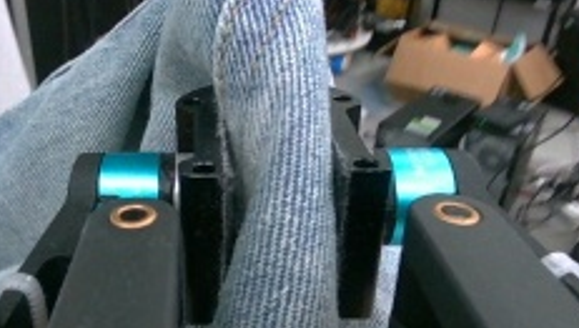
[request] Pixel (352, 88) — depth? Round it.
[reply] I'd estimate 273 centimetres.
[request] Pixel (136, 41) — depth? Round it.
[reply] I'd estimate 14 centimetres.
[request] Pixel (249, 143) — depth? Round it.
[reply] I'd estimate 10 centimetres.
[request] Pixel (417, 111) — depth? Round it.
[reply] I'd estimate 169 centimetres.
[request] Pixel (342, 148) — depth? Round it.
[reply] I'd estimate 10 centimetres.
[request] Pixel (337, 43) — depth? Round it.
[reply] I'd estimate 293 centimetres.
